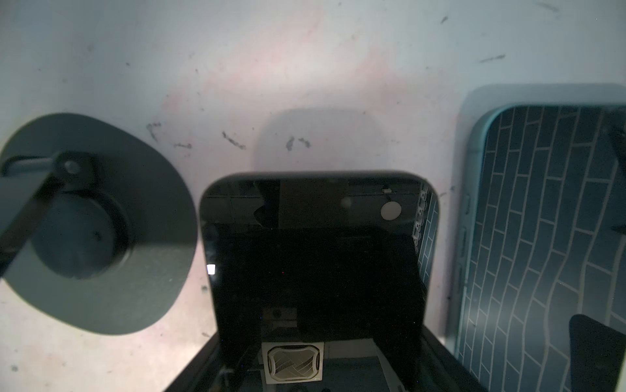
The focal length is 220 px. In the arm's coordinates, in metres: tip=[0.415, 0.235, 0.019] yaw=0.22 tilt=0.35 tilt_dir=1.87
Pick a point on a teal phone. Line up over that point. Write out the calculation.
Teal phone: pixel (548, 237)
Spot straight below the gripper: (316, 327)
Error right in the picture ≈ 0.088 m
Error up in the picture ≈ 0.041 m
Picture right, in the arm's axes = (cos(yaw), sin(yaw)) = (cos(0.22), sin(0.22)) = (0.976, 0.218)
Picture up, in the arm's axes = (-sin(yaw), cos(yaw)) = (-0.218, 0.976)
Move = error right × picture right + error up × picture up = 0.088 × (0.976, 0.218) + 0.041 × (-0.218, 0.976) = (0.077, 0.059) m
Target = tip + move = (0.415, 0.235) + (0.077, 0.059) = (0.492, 0.294) m
Distance to move = √(0.077² + 0.059²) = 0.097 m
Lined up already (within 0.02 m)? 0.097 ≥ 0.02, so no
